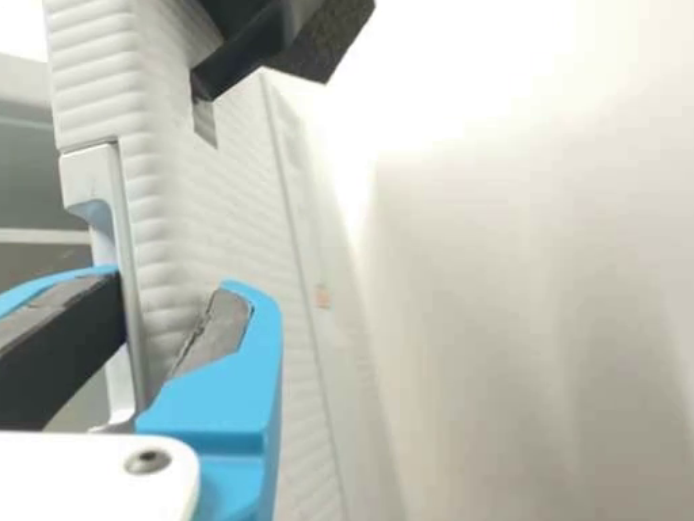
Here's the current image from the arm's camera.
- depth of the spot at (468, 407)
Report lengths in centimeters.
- ~33.6cm
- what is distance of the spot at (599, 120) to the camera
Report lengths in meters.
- ~0.325m
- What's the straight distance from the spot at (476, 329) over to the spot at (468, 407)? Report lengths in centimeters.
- ~4.4cm
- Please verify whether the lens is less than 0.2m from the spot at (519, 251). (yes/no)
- No
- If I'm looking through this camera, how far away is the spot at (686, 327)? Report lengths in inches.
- ~11.9in
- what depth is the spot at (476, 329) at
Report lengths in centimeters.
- ~33.8cm
